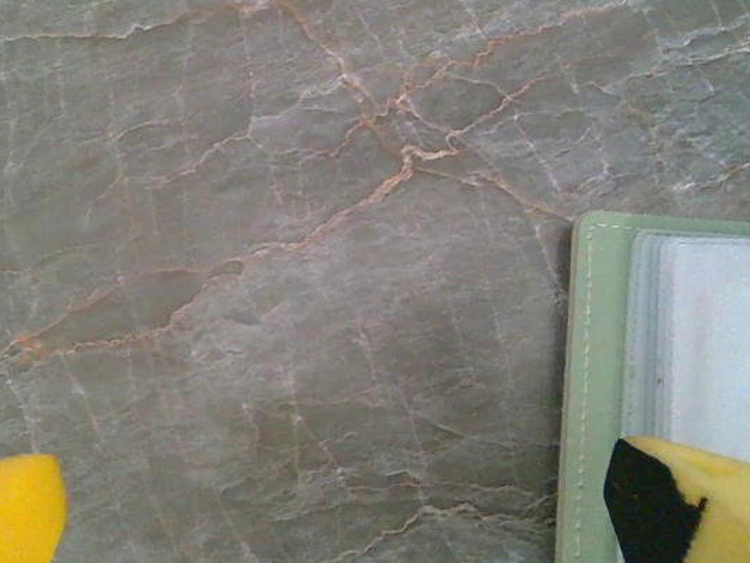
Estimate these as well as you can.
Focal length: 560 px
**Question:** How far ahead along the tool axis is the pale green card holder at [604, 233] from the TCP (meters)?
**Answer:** Still 0.057 m.

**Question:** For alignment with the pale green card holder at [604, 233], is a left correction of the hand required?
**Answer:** No

